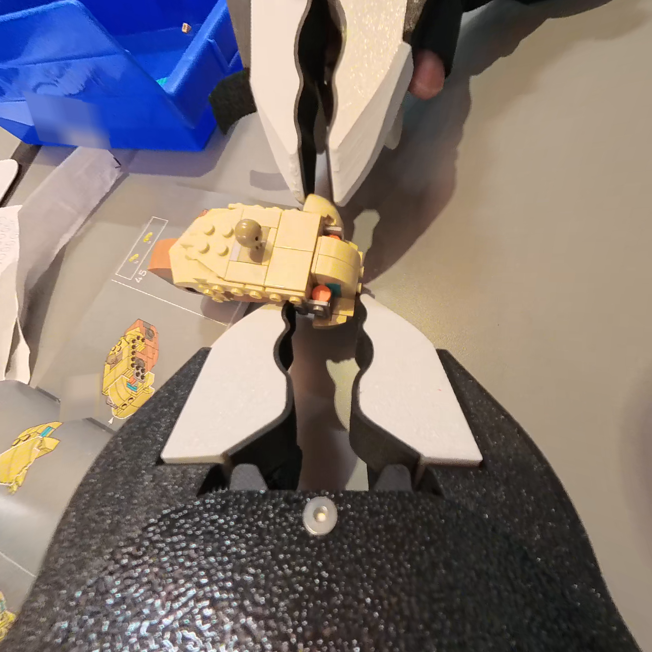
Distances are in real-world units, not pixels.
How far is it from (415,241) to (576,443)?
0.122 meters

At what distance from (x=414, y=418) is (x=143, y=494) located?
6.0 centimetres

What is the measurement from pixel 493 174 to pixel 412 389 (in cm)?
16.2

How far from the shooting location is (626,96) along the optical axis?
16.5 cm

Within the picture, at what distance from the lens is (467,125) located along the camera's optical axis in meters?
0.187

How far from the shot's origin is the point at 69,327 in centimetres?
21.6

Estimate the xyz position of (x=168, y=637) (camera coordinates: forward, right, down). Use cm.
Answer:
(3.8, -2.0, 4.1)

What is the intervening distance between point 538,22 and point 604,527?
1.020 feet

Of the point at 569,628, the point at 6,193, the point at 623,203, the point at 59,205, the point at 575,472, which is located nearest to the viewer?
the point at 569,628

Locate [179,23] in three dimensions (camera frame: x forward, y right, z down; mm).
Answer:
(326, -170, -354)

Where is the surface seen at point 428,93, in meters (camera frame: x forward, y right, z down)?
(0.132, 0.048, -0.109)

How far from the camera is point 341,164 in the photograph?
11.3cm

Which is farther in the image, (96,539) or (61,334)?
(61,334)

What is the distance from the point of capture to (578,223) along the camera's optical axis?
0.149 m

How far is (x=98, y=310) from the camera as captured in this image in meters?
0.210

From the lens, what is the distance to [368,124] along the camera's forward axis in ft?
0.351

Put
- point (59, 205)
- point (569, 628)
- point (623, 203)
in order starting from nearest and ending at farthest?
point (569, 628)
point (623, 203)
point (59, 205)

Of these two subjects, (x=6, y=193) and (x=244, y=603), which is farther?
(x=6, y=193)

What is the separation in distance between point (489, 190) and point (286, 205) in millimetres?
130

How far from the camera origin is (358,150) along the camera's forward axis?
11.1 cm

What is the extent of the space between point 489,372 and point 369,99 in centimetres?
12.7

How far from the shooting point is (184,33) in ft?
1.054

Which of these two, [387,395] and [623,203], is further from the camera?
[623,203]
